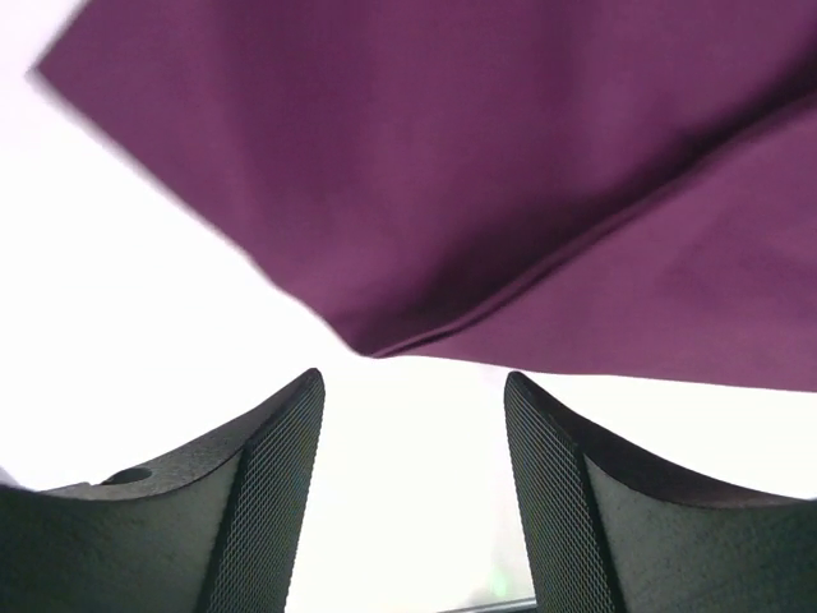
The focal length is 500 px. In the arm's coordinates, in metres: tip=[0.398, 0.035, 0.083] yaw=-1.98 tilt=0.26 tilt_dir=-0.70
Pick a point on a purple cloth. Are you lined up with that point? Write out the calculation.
Purple cloth: at (554, 185)
Where the gripper would land: (401, 260)
Offset right in the image ≈ 0.059 m
Offset up in the image ≈ 0.032 m
Image right, in the arm's axes = (cos(yaw), sin(yaw)) = (cos(-1.98), sin(-1.98)) = (-0.398, -0.917)
Image up, in the arm's axes = (-sin(yaw), cos(yaw)) = (0.917, -0.398)
Move = offset right × image right + offset up × image up = 0.059 × (-0.398, -0.917) + 0.032 × (0.917, -0.398) = (0.006, -0.067) m
Goal = tip + move = (0.398, 0.035) + (0.006, -0.067) = (0.404, -0.032) m
Length of the move = √(0.006² + (-0.067)²) = 0.067 m
Lined up (within 0.02 m)? 0.067 ≥ 0.02, so no
